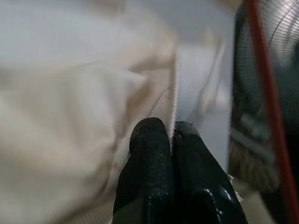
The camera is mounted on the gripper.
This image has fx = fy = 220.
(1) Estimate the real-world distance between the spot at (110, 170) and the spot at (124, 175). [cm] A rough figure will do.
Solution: 2 cm
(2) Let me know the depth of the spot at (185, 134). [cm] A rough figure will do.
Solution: 8 cm
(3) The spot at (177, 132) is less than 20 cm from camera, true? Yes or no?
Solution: yes
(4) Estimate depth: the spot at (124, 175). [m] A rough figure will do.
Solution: 0.07 m
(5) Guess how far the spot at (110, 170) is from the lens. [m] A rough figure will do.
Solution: 0.08 m
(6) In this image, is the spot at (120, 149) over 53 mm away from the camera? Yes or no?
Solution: yes
